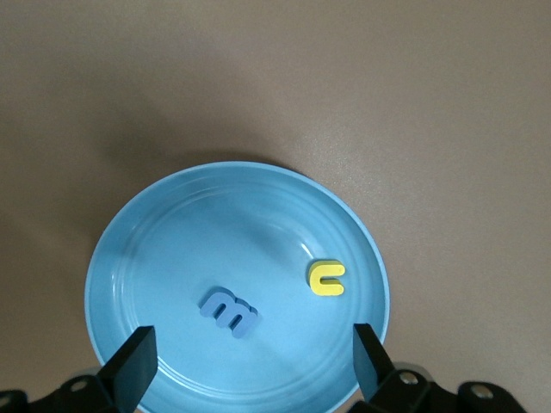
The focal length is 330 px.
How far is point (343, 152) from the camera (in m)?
0.223
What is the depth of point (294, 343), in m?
0.243
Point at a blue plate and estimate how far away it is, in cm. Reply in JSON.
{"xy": [239, 227], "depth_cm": 22.6}
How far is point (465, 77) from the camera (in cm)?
21.6
